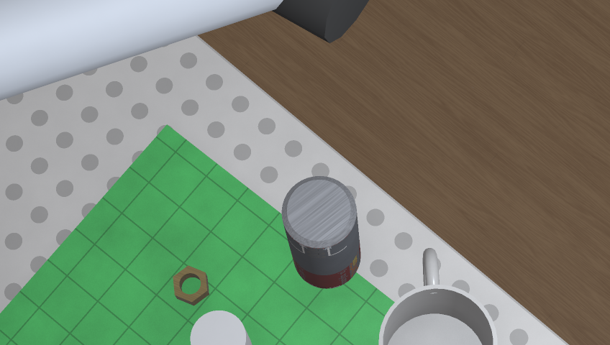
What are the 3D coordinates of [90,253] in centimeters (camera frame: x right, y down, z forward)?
(-17.0, 6.4, 118.9)

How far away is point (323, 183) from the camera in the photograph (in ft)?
3.46

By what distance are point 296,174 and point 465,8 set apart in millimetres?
934

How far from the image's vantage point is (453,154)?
2.02 meters

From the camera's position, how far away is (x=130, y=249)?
118.8 cm

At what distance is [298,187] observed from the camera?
3.461 feet

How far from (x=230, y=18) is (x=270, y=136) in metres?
0.29

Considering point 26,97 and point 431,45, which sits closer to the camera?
point 26,97

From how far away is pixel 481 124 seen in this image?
2025 millimetres

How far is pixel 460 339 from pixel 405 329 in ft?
0.14

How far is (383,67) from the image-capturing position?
205.8 centimetres

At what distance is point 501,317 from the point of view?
115.7 cm

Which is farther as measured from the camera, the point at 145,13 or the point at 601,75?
the point at 601,75

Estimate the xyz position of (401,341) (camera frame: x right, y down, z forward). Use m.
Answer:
(0.074, 0.130, 1.149)

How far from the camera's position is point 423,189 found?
6.569 ft

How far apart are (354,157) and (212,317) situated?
0.93 metres

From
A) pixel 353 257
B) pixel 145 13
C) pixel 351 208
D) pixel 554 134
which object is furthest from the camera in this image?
pixel 554 134
